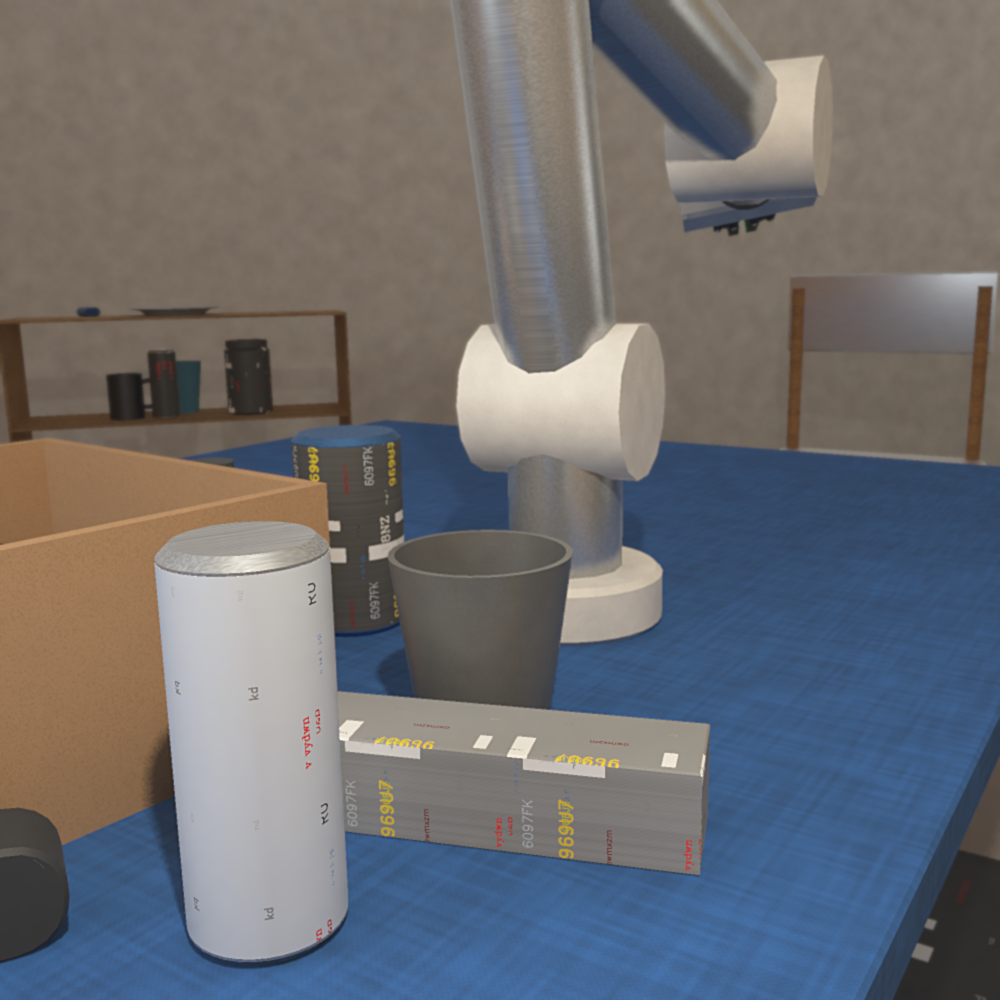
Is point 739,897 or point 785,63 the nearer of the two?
point 739,897

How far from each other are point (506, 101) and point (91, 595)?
1.041ft

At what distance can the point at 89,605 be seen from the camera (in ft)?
1.318

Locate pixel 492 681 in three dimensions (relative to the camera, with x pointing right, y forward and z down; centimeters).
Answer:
(-0.3, 45.0, 7.8)

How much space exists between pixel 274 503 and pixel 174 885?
16.4 centimetres

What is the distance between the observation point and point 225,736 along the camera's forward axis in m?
0.311

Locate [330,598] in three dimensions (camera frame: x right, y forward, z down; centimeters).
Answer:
(-5.3, 32.9, 3.1)

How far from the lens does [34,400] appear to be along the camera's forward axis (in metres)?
3.230

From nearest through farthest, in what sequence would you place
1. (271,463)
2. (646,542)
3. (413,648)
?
(413,648)
(646,542)
(271,463)

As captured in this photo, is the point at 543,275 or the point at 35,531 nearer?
the point at 543,275

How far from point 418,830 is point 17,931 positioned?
14.0 centimetres

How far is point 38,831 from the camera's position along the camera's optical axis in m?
0.346

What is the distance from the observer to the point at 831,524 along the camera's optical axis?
899 mm

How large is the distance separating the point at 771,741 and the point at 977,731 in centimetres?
9.9

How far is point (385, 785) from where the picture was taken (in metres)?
0.401

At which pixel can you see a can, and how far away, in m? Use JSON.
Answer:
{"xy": [358, 518], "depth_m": 0.618}

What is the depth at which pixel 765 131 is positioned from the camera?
700 millimetres

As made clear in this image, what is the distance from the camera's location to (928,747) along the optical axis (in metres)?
0.474
